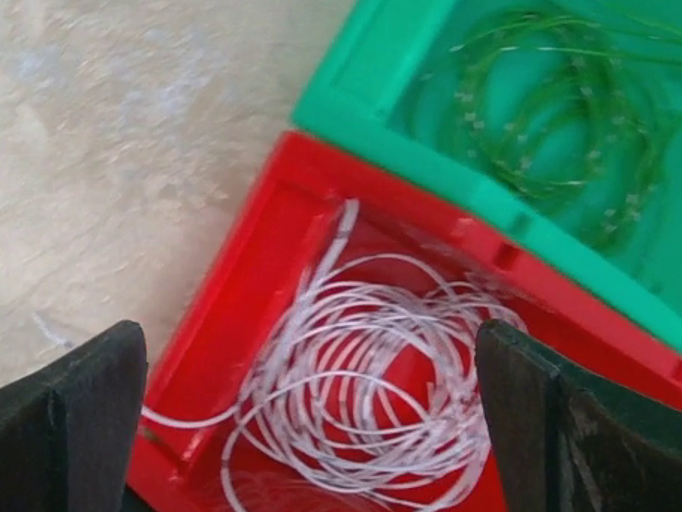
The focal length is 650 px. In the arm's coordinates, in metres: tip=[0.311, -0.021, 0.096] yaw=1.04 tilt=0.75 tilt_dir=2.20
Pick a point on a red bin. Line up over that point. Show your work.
Red bin: pixel (225, 330)
Spot straight below the gripper: (254, 283)
Gap right in the image ~ -0.009 m
Gap up in the image ~ -0.014 m
Image right, in the arm's axes = (cos(yaw), sin(yaw)) = (cos(1.04), sin(1.04)) = (0.506, 0.862)
Image up, in the arm's axes = (-sin(yaw), cos(yaw)) = (-0.862, 0.506)
Move = gap right * image right + gap up * image up = -0.009 * (0.506, 0.862) + (-0.014) * (-0.862, 0.506) = (0.008, -0.015) m
New position = tip + move = (0.311, -0.021) + (0.008, -0.015) = (0.319, -0.036) m
Length of the move = sqrt(0.008**2 + (-0.015)**2) = 0.017 m
Lined up before moving (within 0.02 m)? 0.017 < 0.02, so yes
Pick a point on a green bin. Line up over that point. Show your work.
Green bin: pixel (628, 90)
Spot straight below the gripper: (254, 283)
Gap right in the image ~ 0.168 m
Gap up in the image ~ 0.060 m
Image right, in the arm's axes = (cos(yaw), sin(yaw)) = (cos(1.04), sin(1.04)) = (0.506, 0.862)
Image up, in the arm's axes = (-sin(yaw), cos(yaw)) = (-0.862, 0.506)
Move = gap right * image right + gap up * image up = 0.168 * (0.506, 0.862) + 0.060 * (-0.862, 0.506) = (0.033, 0.175) m
New position = tip + move = (0.311, -0.021) + (0.033, 0.175) = (0.344, 0.154) m
Length of the move = sqrt(0.033**2 + 0.175**2) = 0.178 m
Lined up before moving (within 0.02 m)? 0.178 >= 0.02, so no
